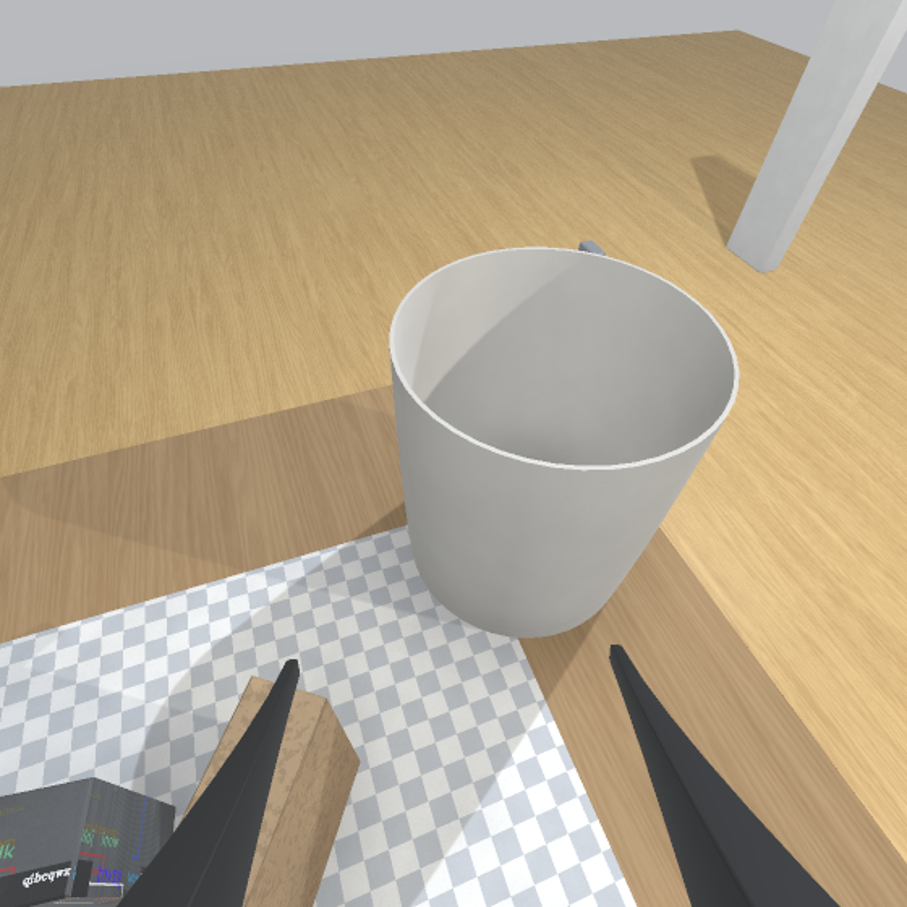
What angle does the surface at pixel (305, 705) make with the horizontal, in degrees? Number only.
0
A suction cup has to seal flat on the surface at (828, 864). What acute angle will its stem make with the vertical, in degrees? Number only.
0
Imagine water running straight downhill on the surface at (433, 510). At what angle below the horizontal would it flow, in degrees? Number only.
89
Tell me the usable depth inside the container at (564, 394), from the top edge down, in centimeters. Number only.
14.7
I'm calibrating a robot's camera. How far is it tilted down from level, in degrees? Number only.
50
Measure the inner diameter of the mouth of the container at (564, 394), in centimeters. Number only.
13.2
